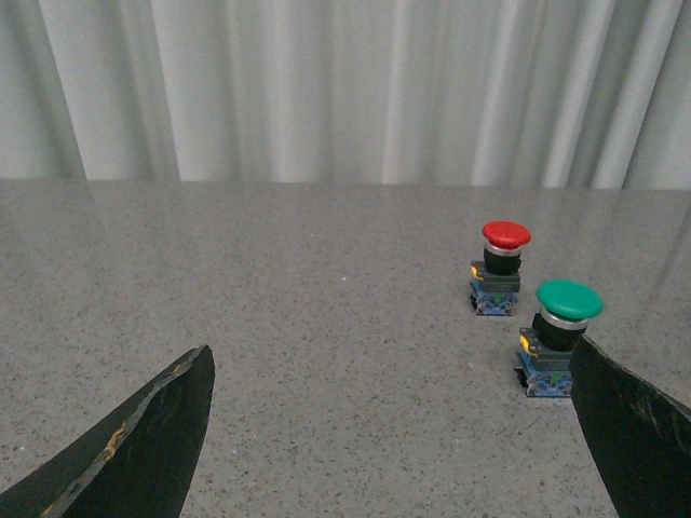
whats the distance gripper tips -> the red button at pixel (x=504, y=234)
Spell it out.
Twenty-seven centimetres.
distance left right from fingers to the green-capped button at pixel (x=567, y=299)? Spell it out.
Right: thirteen centimetres.
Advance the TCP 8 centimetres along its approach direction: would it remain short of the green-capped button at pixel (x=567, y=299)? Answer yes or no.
Yes.
